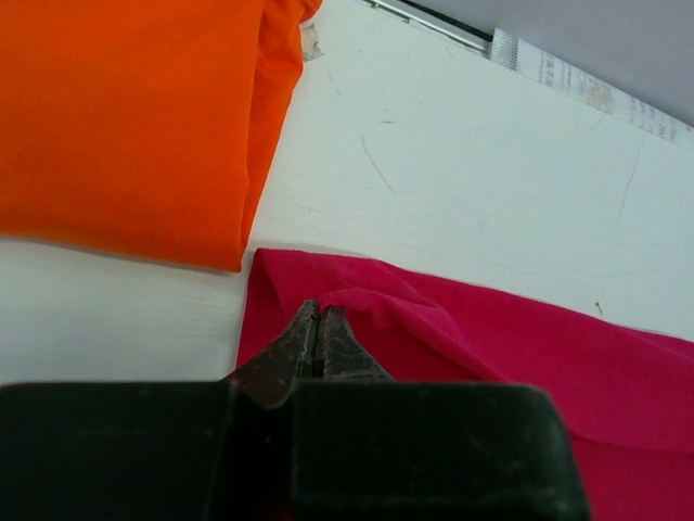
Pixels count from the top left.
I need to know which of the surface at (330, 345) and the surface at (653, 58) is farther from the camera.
the surface at (653, 58)
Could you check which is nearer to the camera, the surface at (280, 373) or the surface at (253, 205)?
the surface at (280, 373)
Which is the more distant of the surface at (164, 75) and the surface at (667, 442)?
the surface at (667, 442)
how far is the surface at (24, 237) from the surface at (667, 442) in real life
367 mm
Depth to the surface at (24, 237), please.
180 mm
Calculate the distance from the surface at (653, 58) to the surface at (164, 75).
392 mm
